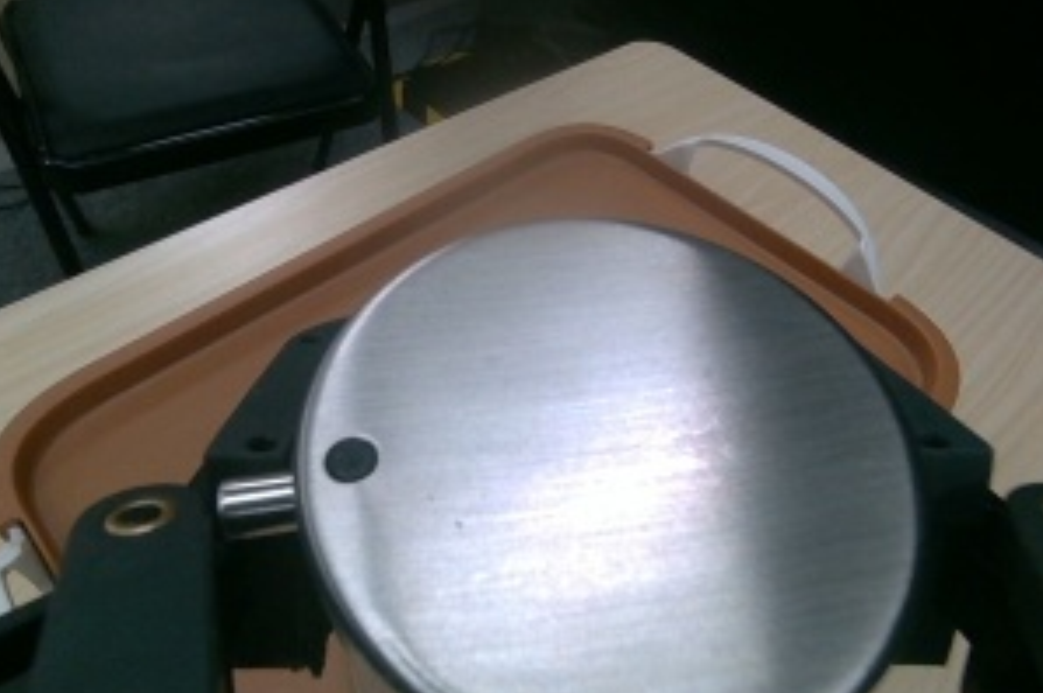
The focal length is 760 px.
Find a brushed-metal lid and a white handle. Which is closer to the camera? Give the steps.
Brushed-metal lid: pixel (610, 509), depth ≈ 6.9 cm
White handle: pixel (862, 271), depth ≈ 25.9 cm
Depths: 6.9 < 25.9
Closer to the camera: brushed-metal lid
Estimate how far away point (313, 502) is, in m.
0.069
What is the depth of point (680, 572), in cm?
6.5
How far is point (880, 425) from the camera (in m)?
0.074
